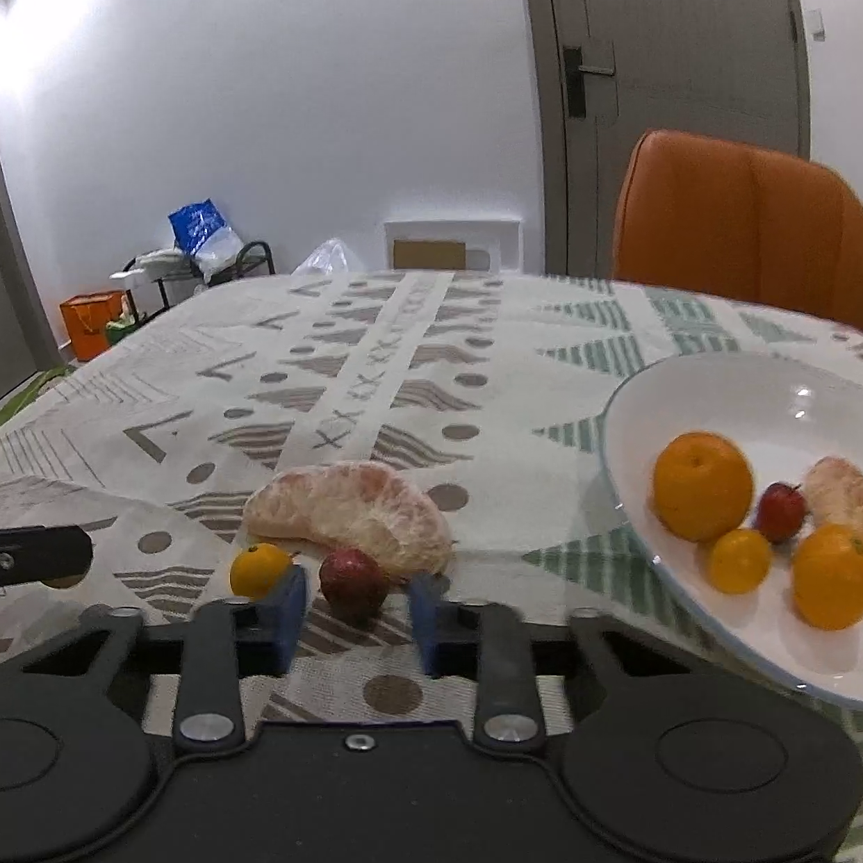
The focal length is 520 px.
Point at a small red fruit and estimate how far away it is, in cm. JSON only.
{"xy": [353, 584], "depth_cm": 16.9}
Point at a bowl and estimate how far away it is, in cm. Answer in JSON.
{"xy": [659, 385], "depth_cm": 21.2}
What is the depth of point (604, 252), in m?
1.400
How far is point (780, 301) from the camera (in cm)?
51.8
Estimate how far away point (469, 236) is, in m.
1.530
